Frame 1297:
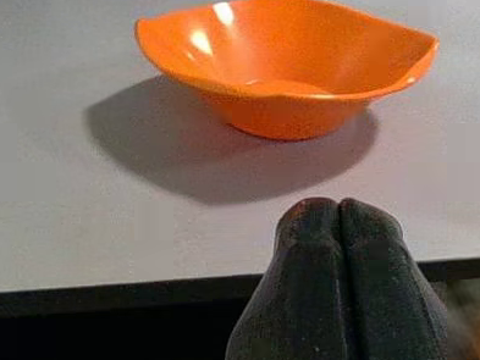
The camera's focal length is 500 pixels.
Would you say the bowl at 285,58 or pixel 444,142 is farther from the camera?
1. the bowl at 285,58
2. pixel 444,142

1

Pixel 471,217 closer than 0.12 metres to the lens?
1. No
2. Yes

1

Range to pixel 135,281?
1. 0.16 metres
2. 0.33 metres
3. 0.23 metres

3

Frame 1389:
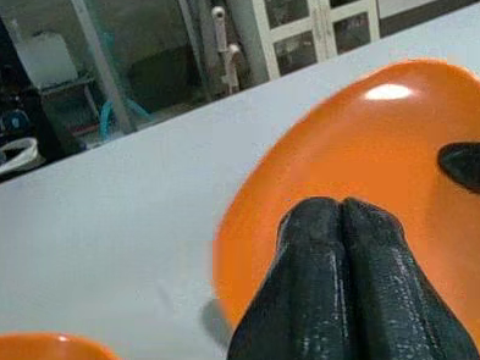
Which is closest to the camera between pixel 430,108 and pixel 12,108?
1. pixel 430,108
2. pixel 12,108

1

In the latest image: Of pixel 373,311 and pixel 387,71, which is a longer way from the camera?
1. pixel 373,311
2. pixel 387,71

2

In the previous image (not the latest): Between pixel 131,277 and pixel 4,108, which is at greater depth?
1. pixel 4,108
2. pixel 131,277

1

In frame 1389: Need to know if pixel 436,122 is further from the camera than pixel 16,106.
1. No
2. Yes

1

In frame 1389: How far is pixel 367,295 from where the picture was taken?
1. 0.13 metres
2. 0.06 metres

2

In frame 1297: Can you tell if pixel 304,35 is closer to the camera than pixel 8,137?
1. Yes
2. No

2

